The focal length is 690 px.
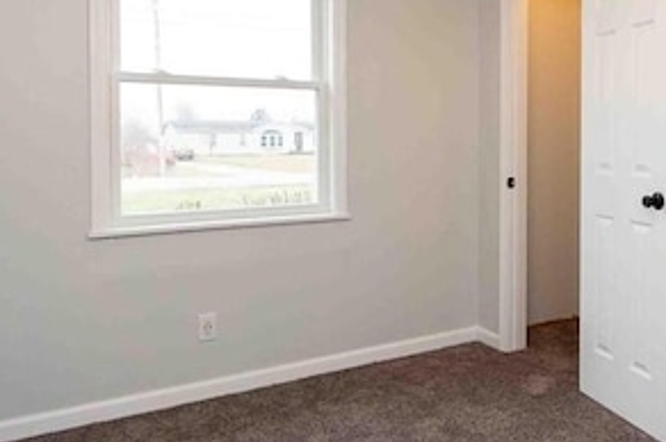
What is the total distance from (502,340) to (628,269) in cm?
119

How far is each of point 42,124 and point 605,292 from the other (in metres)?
2.45

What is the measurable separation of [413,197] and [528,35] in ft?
3.79

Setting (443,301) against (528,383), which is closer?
(528,383)

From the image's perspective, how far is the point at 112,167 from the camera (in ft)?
10.5

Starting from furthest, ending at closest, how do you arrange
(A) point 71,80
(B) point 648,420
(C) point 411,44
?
(C) point 411,44 > (A) point 71,80 > (B) point 648,420

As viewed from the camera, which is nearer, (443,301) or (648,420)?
(648,420)

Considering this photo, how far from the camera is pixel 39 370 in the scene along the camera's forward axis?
3163 mm

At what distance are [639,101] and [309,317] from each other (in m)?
1.94

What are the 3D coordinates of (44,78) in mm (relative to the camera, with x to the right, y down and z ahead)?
(-1118, -585, 3062)

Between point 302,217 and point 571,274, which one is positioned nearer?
point 302,217

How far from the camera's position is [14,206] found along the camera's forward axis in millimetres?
3067

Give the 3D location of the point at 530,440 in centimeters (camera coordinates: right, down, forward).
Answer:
(78, 87, 267)

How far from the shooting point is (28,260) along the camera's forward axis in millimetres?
3107

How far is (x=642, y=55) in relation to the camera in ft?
8.33

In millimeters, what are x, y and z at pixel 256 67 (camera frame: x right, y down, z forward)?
(-348, -758, 3482)

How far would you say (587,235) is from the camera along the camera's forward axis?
3014 millimetres

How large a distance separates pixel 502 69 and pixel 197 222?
5.76ft

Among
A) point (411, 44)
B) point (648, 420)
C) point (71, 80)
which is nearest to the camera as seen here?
point (648, 420)

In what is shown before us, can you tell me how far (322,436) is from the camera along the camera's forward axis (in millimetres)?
2897

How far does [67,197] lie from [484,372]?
206 cm

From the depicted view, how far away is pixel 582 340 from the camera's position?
10.1 ft

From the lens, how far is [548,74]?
4.06 m
